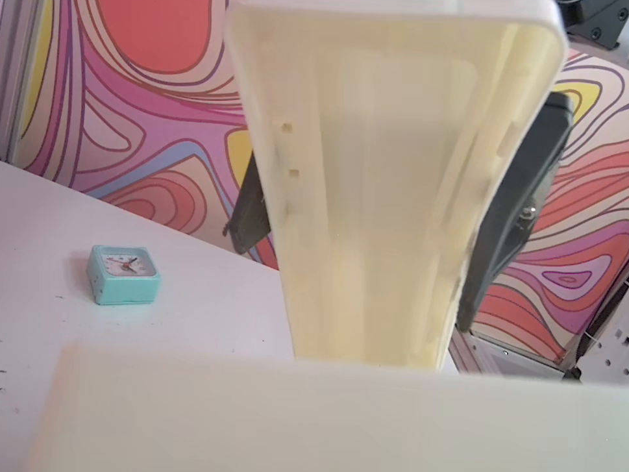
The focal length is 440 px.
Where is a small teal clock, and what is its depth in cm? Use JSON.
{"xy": [121, 268], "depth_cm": 46.4}
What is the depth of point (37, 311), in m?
0.403
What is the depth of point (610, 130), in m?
0.658
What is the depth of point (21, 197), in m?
0.538
